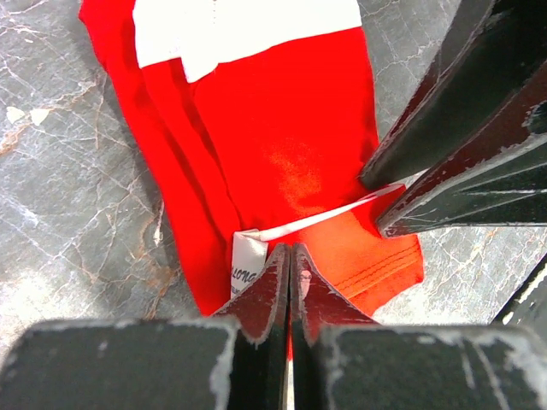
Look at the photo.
please estimate depth for the surface at [508, 87]
Report lengths in centimeters.
Answer:
13.3cm
What's the depth of the surface at [402, 133] in this frame (centimeters)?
Answer:
14.7cm
I'd like to know the distance between the surface at [107, 357] and the surface at [402, 133]. Report lengths in centimeters.
Answer:
13.9cm
In this image, is the surface at [107, 357] over 2cm away from the camera? (yes/no)
Answer:
yes
What depth does the camera see the surface at [266, 138] at (centimeters)?
Answer:
14.8cm
What depth would a depth sensor at the camera report for the surface at [253, 217] (centimeters)?
Answer:
14.3cm
